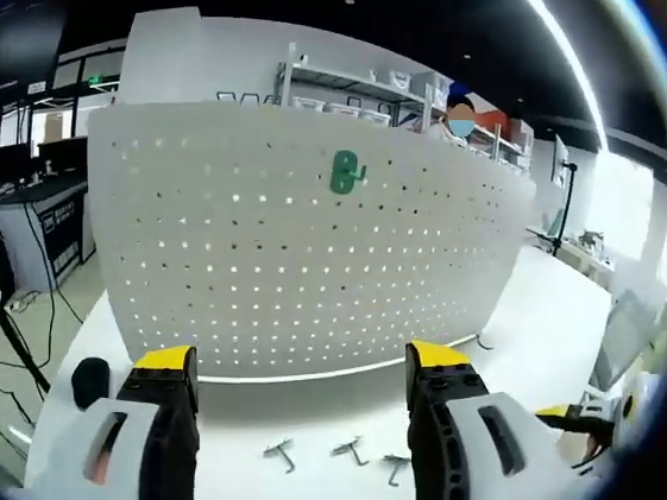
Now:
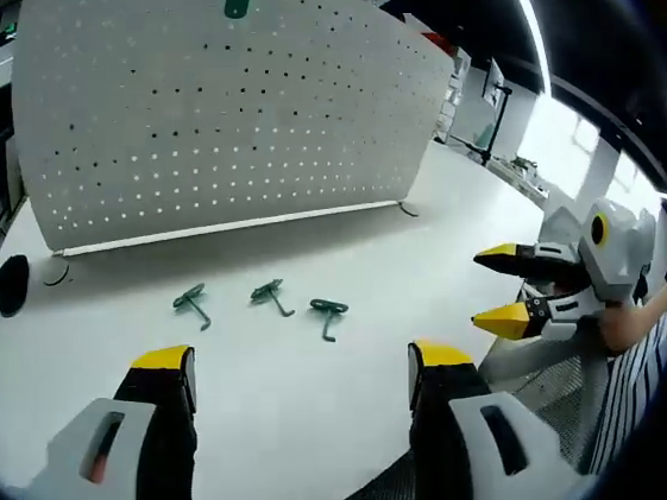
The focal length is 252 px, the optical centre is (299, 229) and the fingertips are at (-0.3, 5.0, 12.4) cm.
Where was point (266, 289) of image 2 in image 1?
[347, 445]
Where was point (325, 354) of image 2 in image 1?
[387, 495]
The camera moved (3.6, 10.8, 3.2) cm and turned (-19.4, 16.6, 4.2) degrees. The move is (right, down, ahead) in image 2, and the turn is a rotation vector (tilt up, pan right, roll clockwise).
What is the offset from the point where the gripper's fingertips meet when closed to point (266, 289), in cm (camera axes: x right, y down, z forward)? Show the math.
Match in image 1: (347, 445)
Lens distortion: too large to triangulate
Depth by eye: about 28.2 cm
Right of the camera = (x - centre x) * depth / focal length = (266 - 299) * 28.2 / 252 = -3.7 cm
Down from the camera = (y - centre y) * depth / focal length = (289 - 229) * 28.2 / 252 = 6.7 cm
Offset = (right, down, depth) - fingertips = (-3.7, 6.7, 28.2) - (-0.3, 5.0, 12.4) = (-3.4, 1.7, 15.8) cm
Is that point where the fingertips would close? no
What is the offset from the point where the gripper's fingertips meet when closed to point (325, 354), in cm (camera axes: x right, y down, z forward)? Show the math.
Match in image 1: (387, 495)
Lens distortion: too large to triangulate
Depth by eye: about 24.0 cm
Right of the camera: about 2.7 cm
Down from the camera: about 13.0 cm
Offset = (right, down, depth) - fingertips = (2.7, 13.0, 24.0) - (-0.3, 5.0, 12.4) = (3.0, 8.0, 11.6) cm
Is that point where the fingertips would close? no
